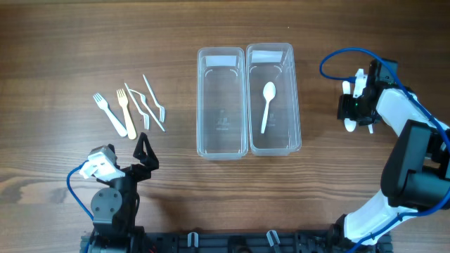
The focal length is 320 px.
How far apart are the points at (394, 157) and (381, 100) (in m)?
0.186
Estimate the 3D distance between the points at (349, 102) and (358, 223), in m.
0.343
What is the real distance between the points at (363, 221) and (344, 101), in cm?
34.8
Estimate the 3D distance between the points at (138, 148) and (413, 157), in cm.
51.4
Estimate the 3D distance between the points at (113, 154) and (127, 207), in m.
0.196
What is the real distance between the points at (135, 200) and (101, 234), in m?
0.090
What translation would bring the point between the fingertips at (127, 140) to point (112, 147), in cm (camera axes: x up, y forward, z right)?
-1.8, 1.7, -4.1
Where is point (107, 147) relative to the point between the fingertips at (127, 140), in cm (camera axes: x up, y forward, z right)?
-1.8, 0.0, -4.7
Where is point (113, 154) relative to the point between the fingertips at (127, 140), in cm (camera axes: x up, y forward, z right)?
-3.6, 1.2, -3.7
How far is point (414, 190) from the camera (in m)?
0.480
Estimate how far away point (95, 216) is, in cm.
56.8
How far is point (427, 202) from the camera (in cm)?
48.5
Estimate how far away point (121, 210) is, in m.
0.589
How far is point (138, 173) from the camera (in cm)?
69.2
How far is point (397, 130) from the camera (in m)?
0.575
